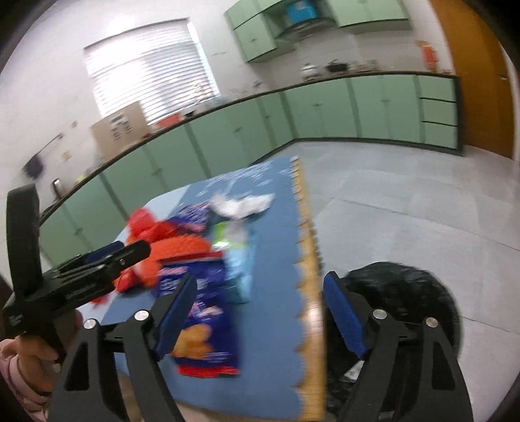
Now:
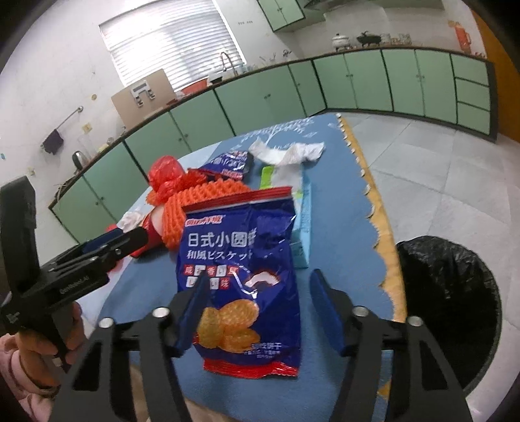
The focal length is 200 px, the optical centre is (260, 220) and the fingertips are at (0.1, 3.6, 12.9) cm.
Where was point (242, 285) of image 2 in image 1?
[199, 315]
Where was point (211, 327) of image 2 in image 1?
[179, 342]
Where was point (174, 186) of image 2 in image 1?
[149, 236]
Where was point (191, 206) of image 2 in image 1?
[160, 260]
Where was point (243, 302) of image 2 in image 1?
[201, 325]
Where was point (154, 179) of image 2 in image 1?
[134, 228]
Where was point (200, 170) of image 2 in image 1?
[169, 222]
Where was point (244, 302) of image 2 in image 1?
[202, 325]
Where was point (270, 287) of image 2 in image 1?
[218, 316]
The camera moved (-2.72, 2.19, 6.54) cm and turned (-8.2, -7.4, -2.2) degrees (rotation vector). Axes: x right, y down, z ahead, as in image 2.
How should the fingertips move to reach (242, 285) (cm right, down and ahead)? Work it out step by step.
Same point in image 1: (199, 315)
Lens distortion: too large to triangulate
Depth by eye ≈ 12.0 cm
Right of the camera ≈ -1.1 cm
Down from the camera ≈ 4.1 cm
From the fingertips = (right, down, depth) - fingertips = (-1.1, 4.1, 12.0) - (0.1, 3.6, 12.9) = (-1.2, 0.5, -0.9) cm
Between the fingers? yes
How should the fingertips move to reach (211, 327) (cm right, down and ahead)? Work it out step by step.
Same point in image 1: (179, 342)
Lens distortion: too large to triangulate
Depth by eye ≈ 11.0 cm
Right of the camera ≈ -3.1 cm
Down from the camera ≈ 6.7 cm
From the fingertips = (right, down, depth) - fingertips = (-3.1, 6.7, 11.0) - (0.1, 3.6, 12.9) = (-3.2, 3.1, -1.9) cm
Between the fingers? no
